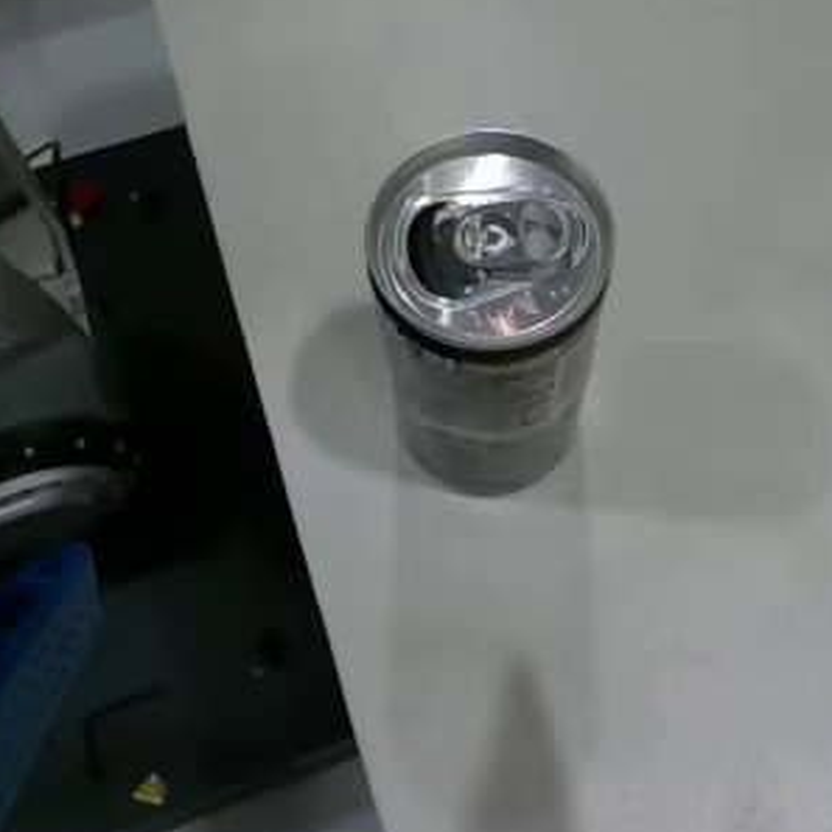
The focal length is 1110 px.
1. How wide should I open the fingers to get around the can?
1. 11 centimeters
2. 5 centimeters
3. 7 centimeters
2. 5 centimeters
